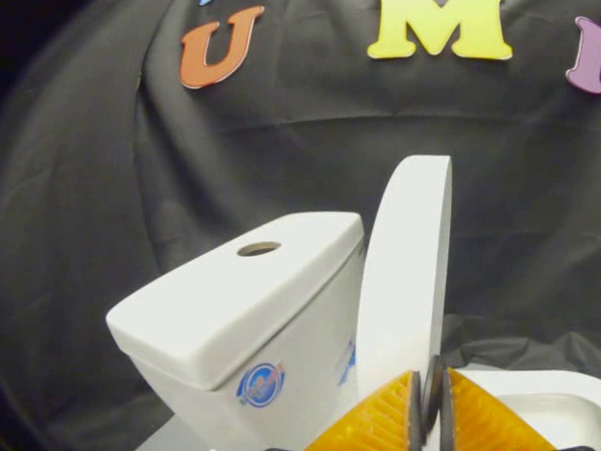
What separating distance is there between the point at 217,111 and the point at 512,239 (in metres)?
1.101

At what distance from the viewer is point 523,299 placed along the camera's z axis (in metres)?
0.800

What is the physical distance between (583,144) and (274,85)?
3.187 feet

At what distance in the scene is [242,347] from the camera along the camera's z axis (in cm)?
18.3

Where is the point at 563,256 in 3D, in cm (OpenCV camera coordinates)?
(80.4, 9.9, 70.6)

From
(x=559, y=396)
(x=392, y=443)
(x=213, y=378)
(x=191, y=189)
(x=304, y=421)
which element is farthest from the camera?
(x=191, y=189)

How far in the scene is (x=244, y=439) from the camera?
170mm

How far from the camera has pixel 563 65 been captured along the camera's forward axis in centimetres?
52.2

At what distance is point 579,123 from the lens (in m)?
0.573

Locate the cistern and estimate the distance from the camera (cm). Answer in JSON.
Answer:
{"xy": [237, 307], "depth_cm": 19.2}

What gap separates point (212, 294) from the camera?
215 mm

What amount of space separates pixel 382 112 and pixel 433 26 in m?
0.340

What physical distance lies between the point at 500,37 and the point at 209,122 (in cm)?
95.5

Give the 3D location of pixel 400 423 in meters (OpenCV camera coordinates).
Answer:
(0.028, 0.081, 0.086)

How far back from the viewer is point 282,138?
94.5cm

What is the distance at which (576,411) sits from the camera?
0.269 m

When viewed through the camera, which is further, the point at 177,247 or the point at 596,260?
the point at 177,247

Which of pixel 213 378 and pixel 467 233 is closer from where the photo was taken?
pixel 213 378
